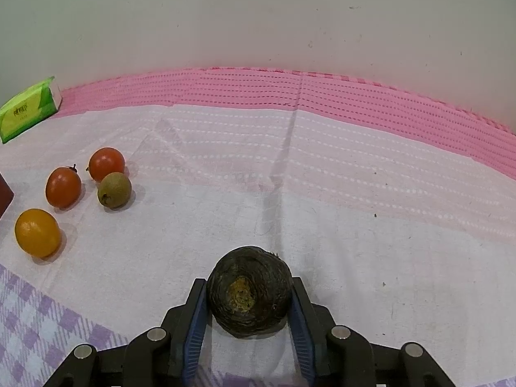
Query: What width must the gripper clear to close on the dark round wrinkled fruit at [248, 285]?
Result: 0.039 meters
Query: Range to the green fruit at [114, 191]?
Result: 0.157 meters
